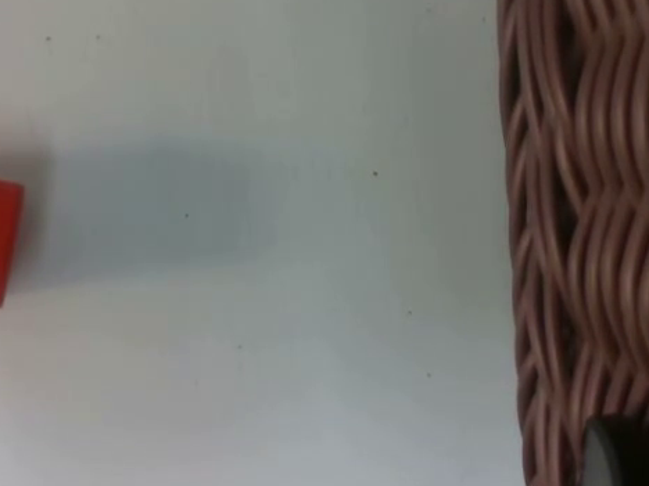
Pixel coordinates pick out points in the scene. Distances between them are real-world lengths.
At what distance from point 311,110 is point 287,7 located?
0.032m

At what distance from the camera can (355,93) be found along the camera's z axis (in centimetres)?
27.8

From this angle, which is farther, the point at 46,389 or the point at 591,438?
the point at 46,389

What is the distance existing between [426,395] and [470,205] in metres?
0.068

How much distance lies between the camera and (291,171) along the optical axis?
267 millimetres

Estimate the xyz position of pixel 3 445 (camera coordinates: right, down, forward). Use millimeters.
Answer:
(-85, 54, 231)

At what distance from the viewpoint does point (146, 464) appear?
0.247m

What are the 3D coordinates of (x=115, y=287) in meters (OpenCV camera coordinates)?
(-0.059, 0.013, 0.243)

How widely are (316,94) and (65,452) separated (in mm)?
130

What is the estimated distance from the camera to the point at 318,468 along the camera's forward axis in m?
0.272

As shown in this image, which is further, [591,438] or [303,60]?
[303,60]

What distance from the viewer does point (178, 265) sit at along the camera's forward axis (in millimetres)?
251

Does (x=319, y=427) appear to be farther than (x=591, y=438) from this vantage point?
Yes

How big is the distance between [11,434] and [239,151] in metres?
0.101

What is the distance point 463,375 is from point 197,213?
0.366ft

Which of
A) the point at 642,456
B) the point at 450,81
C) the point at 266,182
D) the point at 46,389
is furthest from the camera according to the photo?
the point at 450,81

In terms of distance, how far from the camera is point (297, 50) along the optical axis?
0.268 m

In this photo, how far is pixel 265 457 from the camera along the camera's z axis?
0.865ft

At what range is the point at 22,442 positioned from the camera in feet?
0.764

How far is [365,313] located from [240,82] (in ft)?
0.277

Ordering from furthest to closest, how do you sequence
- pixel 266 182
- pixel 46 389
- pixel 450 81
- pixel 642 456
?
pixel 450 81 > pixel 266 182 > pixel 46 389 > pixel 642 456

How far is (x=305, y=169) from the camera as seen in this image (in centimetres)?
26.9

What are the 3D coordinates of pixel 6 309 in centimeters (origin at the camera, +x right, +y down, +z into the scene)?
(-8.5, 1.8, 23.1)
